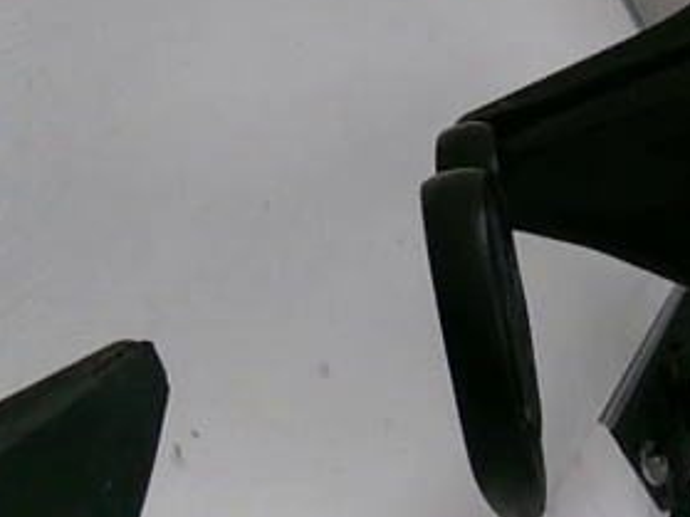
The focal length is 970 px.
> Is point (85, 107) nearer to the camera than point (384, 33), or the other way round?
point (85, 107)
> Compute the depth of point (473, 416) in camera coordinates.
~158 mm
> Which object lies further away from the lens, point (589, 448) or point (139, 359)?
point (589, 448)
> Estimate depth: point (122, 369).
~137 mm
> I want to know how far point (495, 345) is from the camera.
~155 mm
